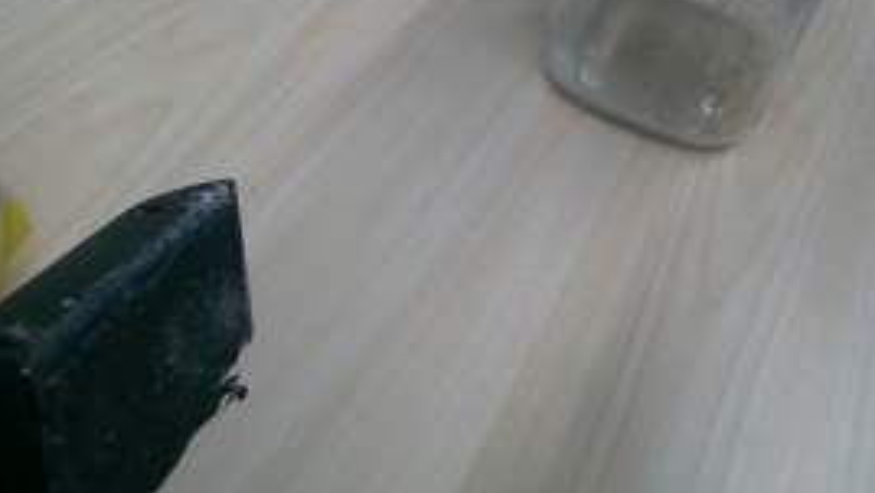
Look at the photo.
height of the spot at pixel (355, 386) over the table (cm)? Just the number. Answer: 0.0
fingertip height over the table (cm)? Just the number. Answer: 7.2
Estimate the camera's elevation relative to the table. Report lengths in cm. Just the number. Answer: 16.3
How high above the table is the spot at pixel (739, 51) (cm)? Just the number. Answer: 3.4
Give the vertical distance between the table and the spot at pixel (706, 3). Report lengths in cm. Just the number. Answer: 4.9
